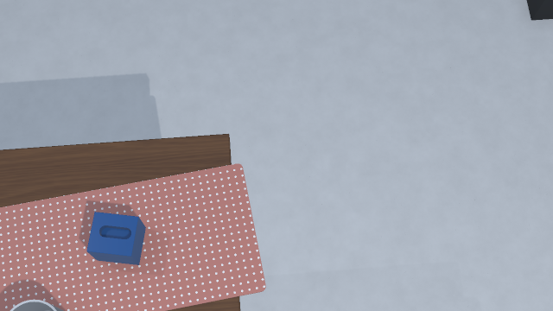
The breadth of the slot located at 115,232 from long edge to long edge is 1.7 cm.
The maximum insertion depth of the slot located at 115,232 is 1.4 cm.
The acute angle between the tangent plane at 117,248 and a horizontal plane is 0°.
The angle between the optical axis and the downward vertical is 20°.
